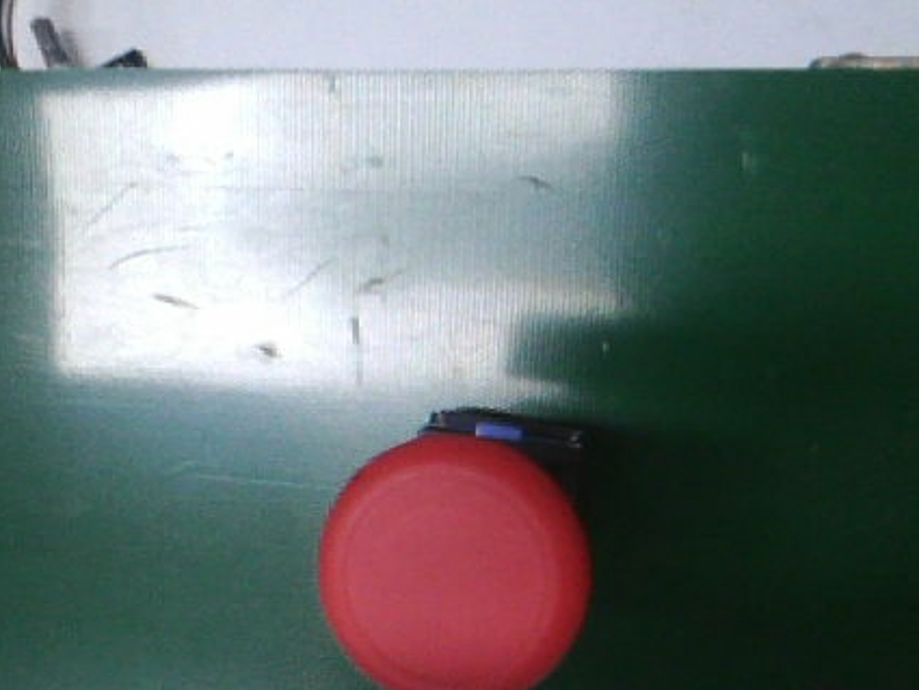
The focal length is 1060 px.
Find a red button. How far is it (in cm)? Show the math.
Location: (453, 543)
Opposite edges: (321, 572), (589, 572)
Size in the image = 589 − 321 = 268 px
Actual size ≈ 3.7 cm
Distance = focal length × actual size / size in the image = 1060 × 3.7 / 268 = 14.6 cm
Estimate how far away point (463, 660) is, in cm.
14.3
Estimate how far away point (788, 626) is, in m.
0.21
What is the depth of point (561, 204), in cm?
21.0
